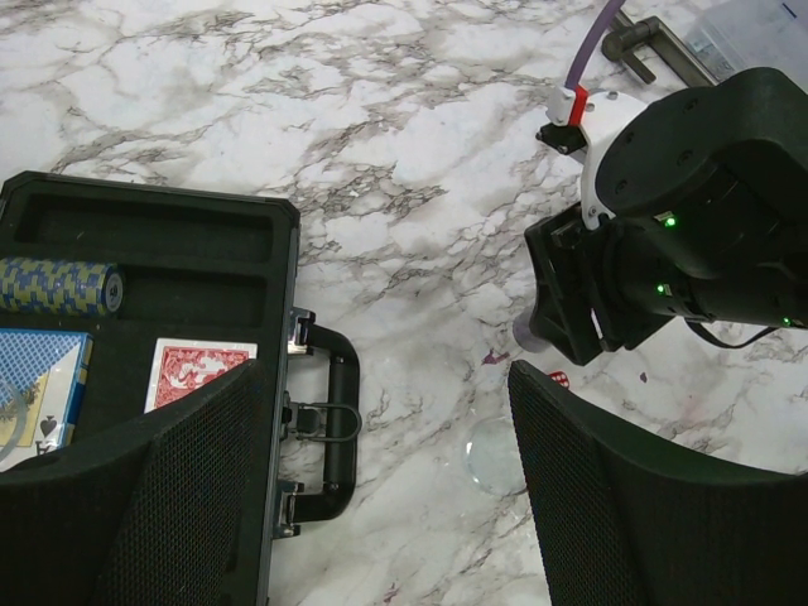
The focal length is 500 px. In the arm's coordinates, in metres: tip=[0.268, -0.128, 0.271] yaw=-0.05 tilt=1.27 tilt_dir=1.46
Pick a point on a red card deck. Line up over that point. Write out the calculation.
Red card deck: pixel (196, 374)
Spot straight below the gripper: (337, 454)
Error right in the image ~ -0.097 m
Error up in the image ~ 0.044 m
Image right, in the arm's axes = (cos(yaw), sin(yaw)) = (cos(-0.05), sin(-0.05)) = (0.999, -0.050)
Image up, in the arm's axes = (-sin(yaw), cos(yaw)) = (0.050, 0.999)
Move = error right * image right + error up * image up = -0.097 * (0.999, -0.050) + 0.044 * (0.050, 0.999) = (-0.095, 0.049) m
Target = tip + move = (0.268, -0.128) + (-0.095, 0.049) = (0.173, -0.079) m
Distance to move = sqrt((-0.095)**2 + 0.049**2) = 0.107 m
Lined up before the move (within 0.02 m)? 0.107 >= 0.02, so no
